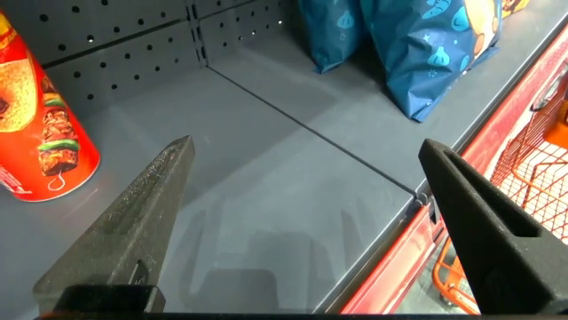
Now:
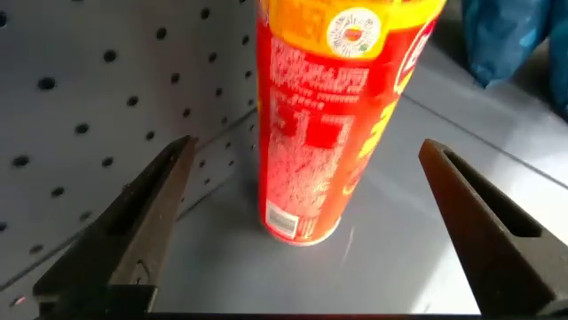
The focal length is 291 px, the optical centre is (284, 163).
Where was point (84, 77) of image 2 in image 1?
out of view
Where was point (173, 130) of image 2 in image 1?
out of view
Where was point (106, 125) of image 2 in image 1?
out of view
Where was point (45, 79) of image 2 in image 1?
out of view
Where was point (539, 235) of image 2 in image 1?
on the gripper
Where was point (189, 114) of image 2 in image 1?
out of view
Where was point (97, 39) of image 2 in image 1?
out of view
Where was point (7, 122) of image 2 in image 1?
out of view
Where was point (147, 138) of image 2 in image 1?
out of view
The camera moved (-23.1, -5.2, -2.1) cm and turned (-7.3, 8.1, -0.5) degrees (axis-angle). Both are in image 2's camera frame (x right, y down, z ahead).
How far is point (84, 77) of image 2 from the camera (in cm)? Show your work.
Same point in image 1: out of view, so can't triangulate
Estimated depth ≈ 11.3 cm
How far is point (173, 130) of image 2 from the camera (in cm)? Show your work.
Same point in image 1: out of view, so can't triangulate
Estimated depth ≈ 16.7 cm
